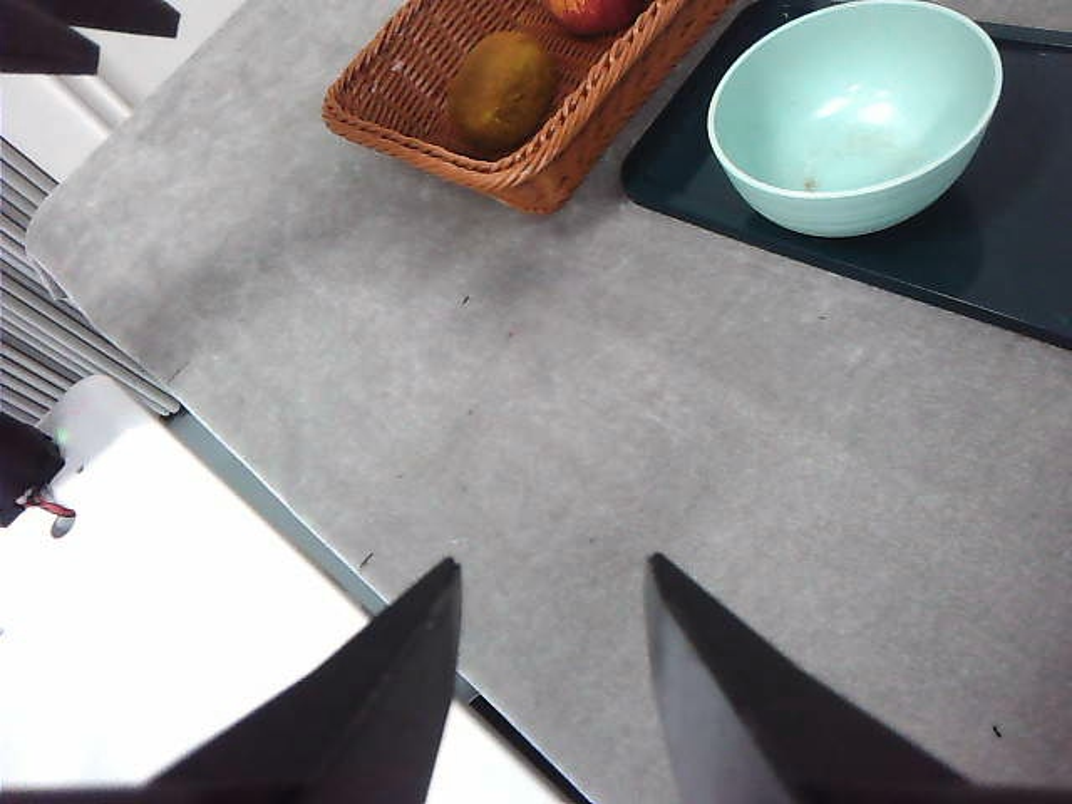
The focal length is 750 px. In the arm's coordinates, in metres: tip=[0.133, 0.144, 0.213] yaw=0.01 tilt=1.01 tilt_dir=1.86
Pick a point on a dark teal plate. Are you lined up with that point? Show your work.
Dark teal plate: pixel (984, 255)
Where the gripper would land if it went straight down: (764, 758)
Offset right in the picture ≈ 0.124 m
Offset up in the picture ≈ 0.194 m
Picture right, in the arm's axes = (cos(yaw), sin(yaw)) = (cos(0.01), sin(0.01)) = (1.000, 0.010)
Picture up, in the arm's axes = (-sin(yaw), cos(yaw)) = (-0.010, 1.000)
Move = offset right × picture right + offset up × picture up = 0.124 × (1.000, 0.010) + 0.194 × (-0.010, 1.000) = (0.122, 0.195) m
Goal = tip + move = (0.133, 0.144) + (0.122, 0.195) = (0.255, 0.339) m
Distance to move = √(0.122² + 0.195²) = 0.230 m
Lined up (within 0.02 m)? 0.230 ≥ 0.02, so no
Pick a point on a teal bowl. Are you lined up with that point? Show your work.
Teal bowl: pixel (855, 113)
Where the gripper would land if it went straight down: (764, 758)
Offset right in the picture ≈ 0.091 m
Offset up in the picture ≈ 0.292 m
Picture right, in the arm's axes = (cos(yaw), sin(yaw)) = (cos(0.01), sin(0.01)) = (1.000, 0.010)
Picture up, in the arm's axes = (-sin(yaw), cos(yaw)) = (-0.010, 1.000)
Move = offset right × picture right + offset up × picture up = 0.091 × (1.000, 0.010) + 0.292 × (-0.010, 1.000) = (0.088, 0.293) m
Goal = tip + move = (0.133, 0.144) + (0.088, 0.293) = (0.221, 0.437) m
Distance to move = √(0.088² + 0.293²) = 0.306 m
Lined up (within 0.02 m)? 0.306 ≥ 0.02, so no
